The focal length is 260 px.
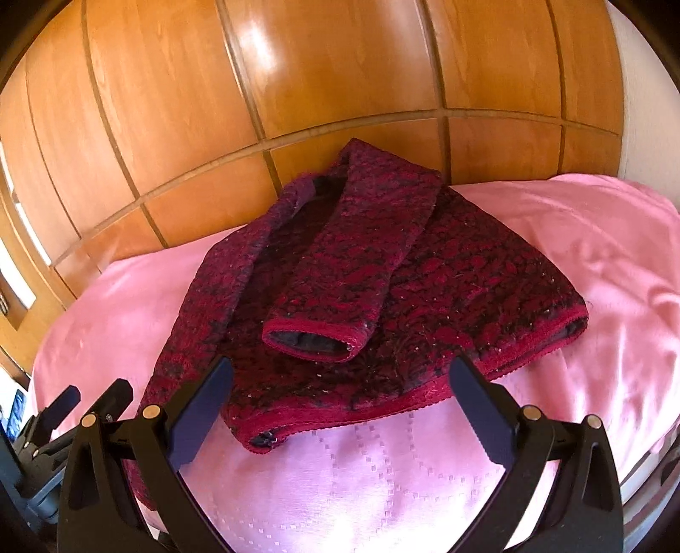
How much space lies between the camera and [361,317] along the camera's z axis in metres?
0.198

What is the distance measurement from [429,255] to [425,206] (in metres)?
0.093

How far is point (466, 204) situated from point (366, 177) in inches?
6.17

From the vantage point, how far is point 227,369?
0.098 metres

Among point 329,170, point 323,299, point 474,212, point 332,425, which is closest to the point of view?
point 332,425

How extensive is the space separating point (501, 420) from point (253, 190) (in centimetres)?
61.0

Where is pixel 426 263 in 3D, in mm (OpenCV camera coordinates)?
(88, -22, 263)

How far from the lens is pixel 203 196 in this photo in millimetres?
554

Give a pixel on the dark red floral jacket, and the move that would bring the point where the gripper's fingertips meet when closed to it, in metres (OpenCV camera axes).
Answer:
(425, 298), offset (0.074, -0.024, 0.098)

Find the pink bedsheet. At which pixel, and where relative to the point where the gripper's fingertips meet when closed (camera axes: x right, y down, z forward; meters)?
(382, 477), offset (0.028, 0.098, 0.017)

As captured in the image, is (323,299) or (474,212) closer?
(323,299)

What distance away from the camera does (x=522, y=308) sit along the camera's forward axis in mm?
186

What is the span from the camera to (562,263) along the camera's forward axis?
24.8cm

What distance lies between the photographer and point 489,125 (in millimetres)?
430

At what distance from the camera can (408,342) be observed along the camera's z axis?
18.6 cm

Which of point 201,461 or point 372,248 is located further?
point 372,248

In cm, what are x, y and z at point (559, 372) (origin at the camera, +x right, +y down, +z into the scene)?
(19.6, 7.9, 16.5)

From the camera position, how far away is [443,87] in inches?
15.00

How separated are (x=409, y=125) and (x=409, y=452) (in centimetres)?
53.6
